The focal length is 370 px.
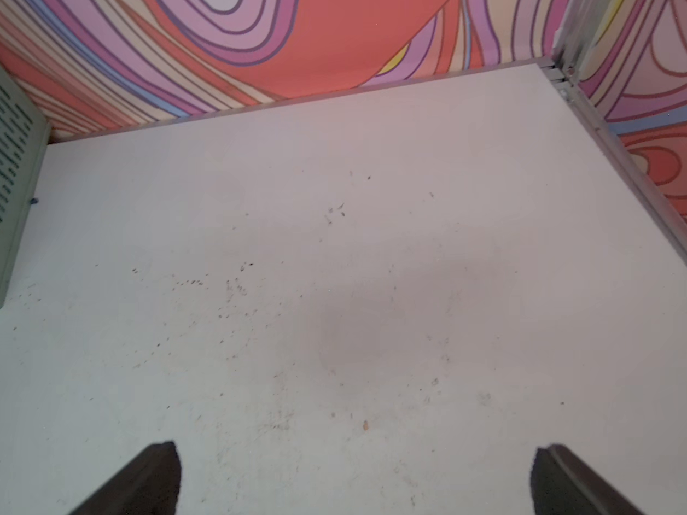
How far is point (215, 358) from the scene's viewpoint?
320 millimetres

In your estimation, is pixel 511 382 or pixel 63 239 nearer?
pixel 511 382

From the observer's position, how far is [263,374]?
0.309m

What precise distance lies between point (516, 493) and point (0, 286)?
18.98 inches

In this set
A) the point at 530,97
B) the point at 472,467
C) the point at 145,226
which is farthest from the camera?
the point at 530,97

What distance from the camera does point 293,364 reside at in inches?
12.22

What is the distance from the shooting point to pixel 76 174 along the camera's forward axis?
453 millimetres

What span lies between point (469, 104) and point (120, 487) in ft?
1.595

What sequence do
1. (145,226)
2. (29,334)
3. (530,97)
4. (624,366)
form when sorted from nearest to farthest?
(624,366)
(29,334)
(145,226)
(530,97)

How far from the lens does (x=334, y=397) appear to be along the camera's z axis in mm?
294

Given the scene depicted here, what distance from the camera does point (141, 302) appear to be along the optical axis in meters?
0.355

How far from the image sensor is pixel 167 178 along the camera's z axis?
1.430 feet

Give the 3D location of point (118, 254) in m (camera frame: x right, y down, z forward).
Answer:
(-0.227, -0.003, 0.386)

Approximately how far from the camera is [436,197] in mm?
388

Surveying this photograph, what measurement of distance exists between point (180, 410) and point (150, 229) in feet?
0.614

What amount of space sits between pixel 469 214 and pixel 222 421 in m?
0.287

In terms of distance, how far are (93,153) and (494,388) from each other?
0.511 m

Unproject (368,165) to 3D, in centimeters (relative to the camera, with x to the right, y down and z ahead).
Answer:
(2.9, -9.8, 41.9)

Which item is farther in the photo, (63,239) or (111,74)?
(111,74)

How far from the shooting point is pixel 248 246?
14.85 inches

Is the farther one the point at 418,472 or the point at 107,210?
the point at 107,210

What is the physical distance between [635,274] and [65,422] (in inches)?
19.66

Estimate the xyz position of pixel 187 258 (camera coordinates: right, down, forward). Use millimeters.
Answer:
(-154, 1, 376)
